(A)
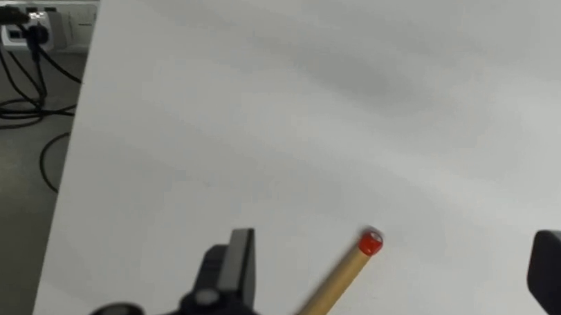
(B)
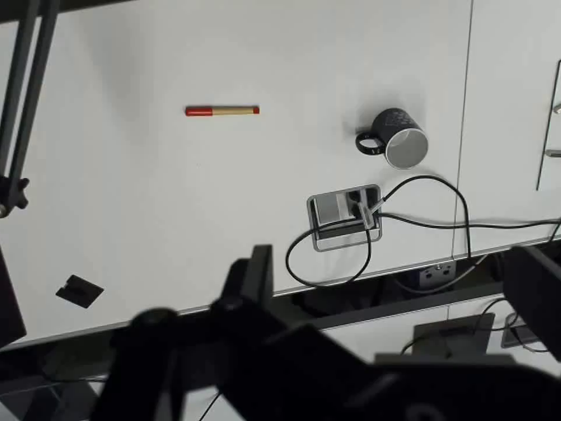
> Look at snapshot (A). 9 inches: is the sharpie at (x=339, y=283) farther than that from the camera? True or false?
true
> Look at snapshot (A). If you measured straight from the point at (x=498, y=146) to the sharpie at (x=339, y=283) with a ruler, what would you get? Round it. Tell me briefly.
5 inches or so.
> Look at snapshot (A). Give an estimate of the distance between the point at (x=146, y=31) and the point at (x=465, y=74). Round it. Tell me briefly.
Close to 7 inches.
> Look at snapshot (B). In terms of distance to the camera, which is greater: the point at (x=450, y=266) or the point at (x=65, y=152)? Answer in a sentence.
That's the point at (x=450, y=266).
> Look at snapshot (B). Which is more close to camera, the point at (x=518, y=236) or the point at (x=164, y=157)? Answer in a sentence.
It's the point at (x=164, y=157).
